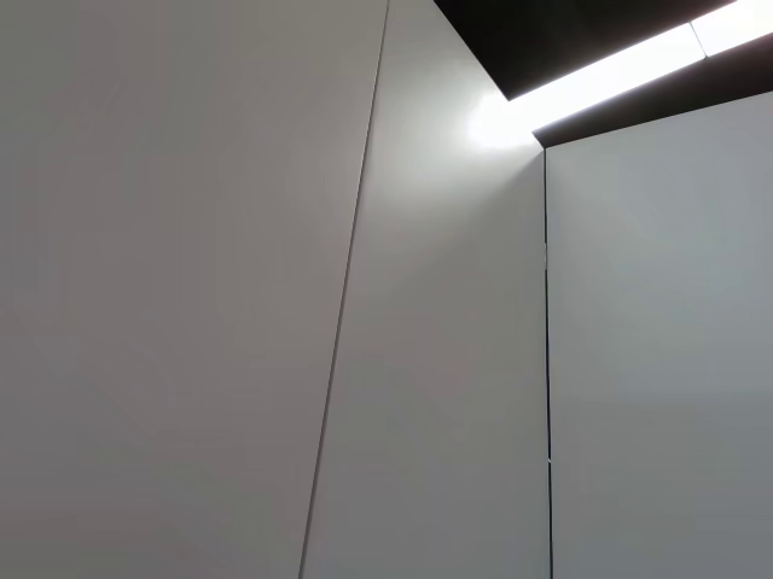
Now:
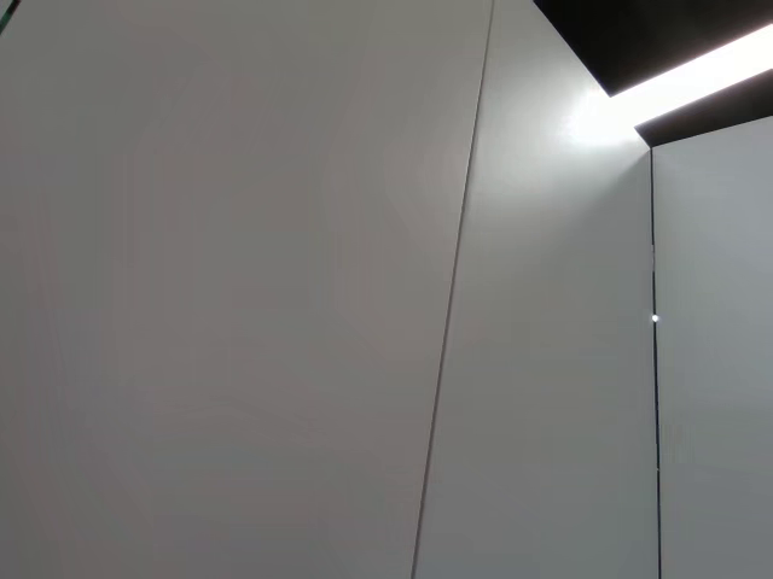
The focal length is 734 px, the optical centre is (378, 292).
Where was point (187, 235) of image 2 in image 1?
[46, 231]
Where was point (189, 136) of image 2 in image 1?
[49, 123]
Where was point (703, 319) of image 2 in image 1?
[593, 316]
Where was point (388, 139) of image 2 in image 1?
[277, 132]
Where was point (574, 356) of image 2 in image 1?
[469, 355]
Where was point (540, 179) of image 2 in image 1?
[436, 178]
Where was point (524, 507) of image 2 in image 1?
[418, 508]
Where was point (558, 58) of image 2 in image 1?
[455, 58]
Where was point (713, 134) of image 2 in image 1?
[602, 137]
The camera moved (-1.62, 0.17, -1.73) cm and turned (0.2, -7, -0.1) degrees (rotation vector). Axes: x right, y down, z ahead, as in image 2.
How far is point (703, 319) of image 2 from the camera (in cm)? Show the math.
Same point in image 1: (593, 316)
Lens distortion: small
Without the rotation = (593, 316) rotated by (-0.2, 7, 0.1) degrees = (694, 320)
Shift in x = 694 − 703 = -9 px, too small to triangulate
Estimated depth ≈ 96.9 cm
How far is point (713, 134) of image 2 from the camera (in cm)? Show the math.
Same point in image 1: (602, 137)
Lens distortion: small
Without the rotation = (602, 137) rotated by (-0.2, 7, 0.1) degrees = (704, 133)
Shift in x = 704 − 713 = -9 px, too small to triangulate
Estimated depth ≈ 106.5 cm
